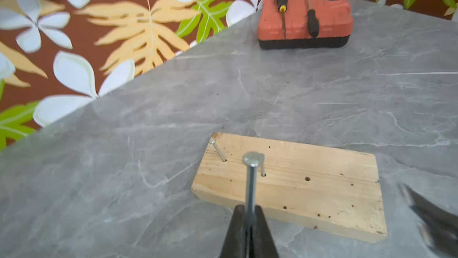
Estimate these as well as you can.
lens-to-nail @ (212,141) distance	26.2 cm
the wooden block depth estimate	20.3 cm
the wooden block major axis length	20.0 cm
